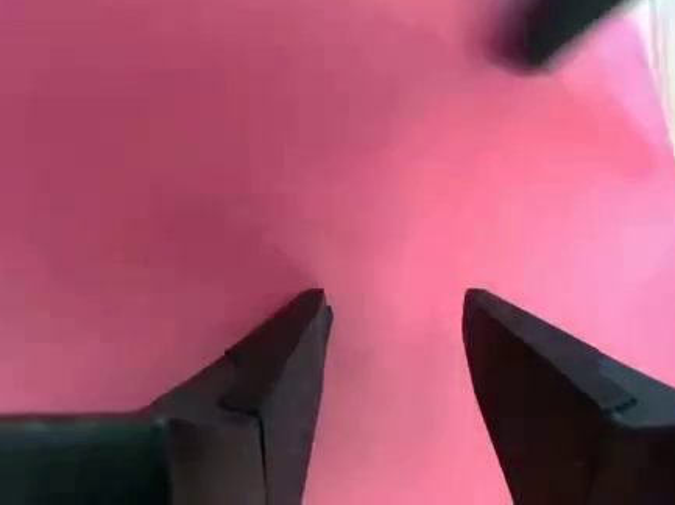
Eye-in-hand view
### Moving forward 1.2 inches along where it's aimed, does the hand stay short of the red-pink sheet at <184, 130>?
No

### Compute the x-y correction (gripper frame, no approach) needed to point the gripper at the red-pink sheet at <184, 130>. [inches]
left 1.8 / up 1.5

